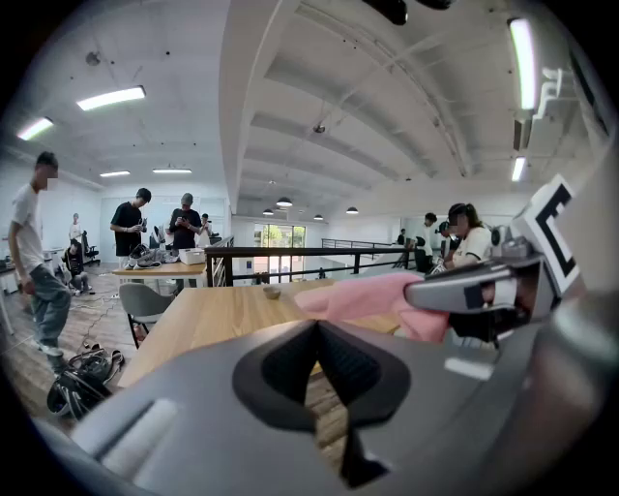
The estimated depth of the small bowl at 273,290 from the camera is 35.8 inches.
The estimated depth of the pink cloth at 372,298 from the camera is 6.0 inches.
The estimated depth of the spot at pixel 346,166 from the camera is 204.9 inches.
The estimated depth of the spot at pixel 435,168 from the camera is 158.1 inches.
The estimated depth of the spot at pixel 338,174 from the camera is 229.3 inches.
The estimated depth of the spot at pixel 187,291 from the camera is 30.7 inches.
